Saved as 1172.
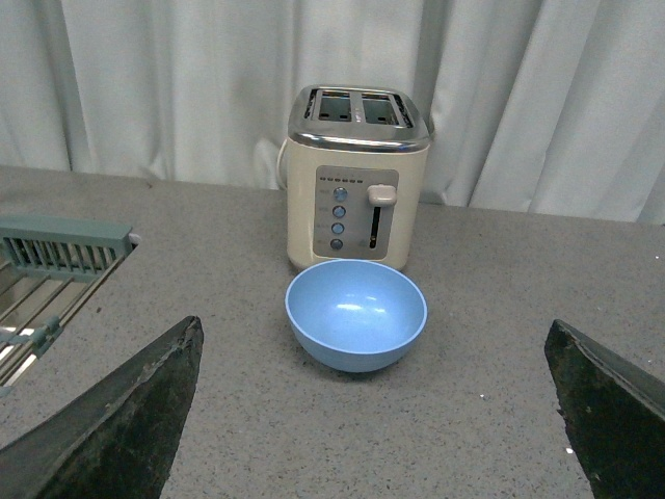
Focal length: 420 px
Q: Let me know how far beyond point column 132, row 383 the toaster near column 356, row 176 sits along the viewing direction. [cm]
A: 35.4
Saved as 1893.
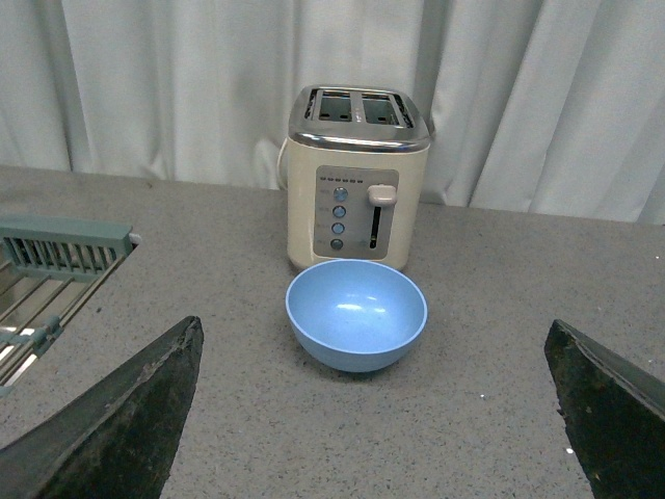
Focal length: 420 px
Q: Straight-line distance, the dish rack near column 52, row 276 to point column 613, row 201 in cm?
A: 89.6
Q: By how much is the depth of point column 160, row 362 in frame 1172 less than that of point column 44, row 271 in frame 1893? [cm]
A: 52.9
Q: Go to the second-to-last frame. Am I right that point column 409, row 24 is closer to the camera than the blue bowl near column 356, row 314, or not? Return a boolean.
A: False
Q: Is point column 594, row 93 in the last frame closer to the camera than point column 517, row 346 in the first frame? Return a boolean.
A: False
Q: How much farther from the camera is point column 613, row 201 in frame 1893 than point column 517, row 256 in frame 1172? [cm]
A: 9.3
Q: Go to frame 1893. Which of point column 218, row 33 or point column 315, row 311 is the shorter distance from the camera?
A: point column 315, row 311
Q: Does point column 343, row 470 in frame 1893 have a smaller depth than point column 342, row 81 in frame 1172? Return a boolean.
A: True
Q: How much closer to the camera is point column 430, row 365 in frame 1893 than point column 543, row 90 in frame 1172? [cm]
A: 17.6
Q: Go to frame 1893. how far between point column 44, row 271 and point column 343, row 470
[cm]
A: 54.3
